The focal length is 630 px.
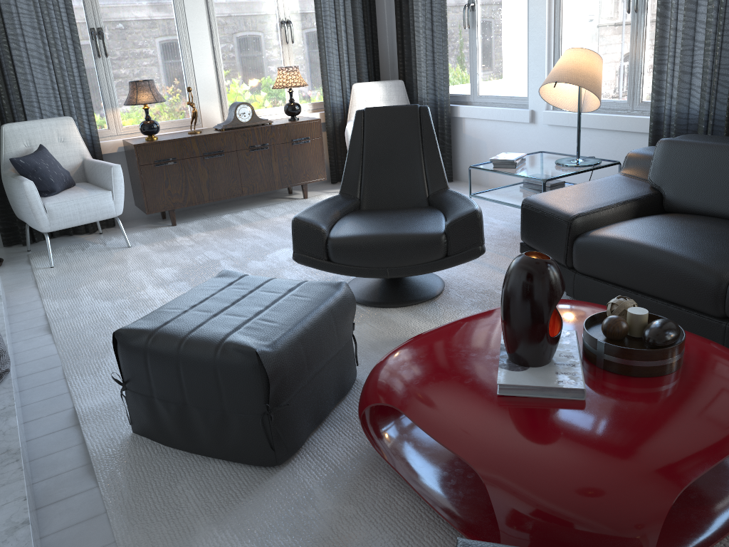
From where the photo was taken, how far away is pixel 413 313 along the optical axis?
2723 mm

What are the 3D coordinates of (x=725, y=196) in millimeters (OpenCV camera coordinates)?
(1457, -209, 2544)

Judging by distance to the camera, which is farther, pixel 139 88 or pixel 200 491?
pixel 139 88

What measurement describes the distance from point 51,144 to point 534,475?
3.87 meters

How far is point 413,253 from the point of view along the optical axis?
263cm

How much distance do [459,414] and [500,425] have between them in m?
0.10

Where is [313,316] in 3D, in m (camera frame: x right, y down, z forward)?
(-0.15, 0.21, 1.91)

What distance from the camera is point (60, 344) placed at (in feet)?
8.87

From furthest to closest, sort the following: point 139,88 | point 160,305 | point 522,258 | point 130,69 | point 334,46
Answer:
point 334,46, point 130,69, point 139,88, point 160,305, point 522,258

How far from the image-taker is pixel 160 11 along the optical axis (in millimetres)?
4551

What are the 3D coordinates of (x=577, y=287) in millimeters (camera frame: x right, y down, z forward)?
(873, 161, 2592)

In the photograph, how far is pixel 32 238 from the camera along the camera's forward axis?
4.31 meters

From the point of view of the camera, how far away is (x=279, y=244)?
151 inches

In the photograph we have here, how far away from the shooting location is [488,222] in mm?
3952

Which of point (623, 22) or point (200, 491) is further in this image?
point (623, 22)

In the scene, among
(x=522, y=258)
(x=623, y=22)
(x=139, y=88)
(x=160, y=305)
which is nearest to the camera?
(x=522, y=258)

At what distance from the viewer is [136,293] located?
3211mm

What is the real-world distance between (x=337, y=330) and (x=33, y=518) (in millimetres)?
949

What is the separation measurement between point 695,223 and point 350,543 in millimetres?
1816

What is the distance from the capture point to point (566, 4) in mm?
3967

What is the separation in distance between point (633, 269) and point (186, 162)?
10.2 feet

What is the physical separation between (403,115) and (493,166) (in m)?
0.69

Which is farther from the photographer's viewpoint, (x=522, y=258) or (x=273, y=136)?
(x=273, y=136)
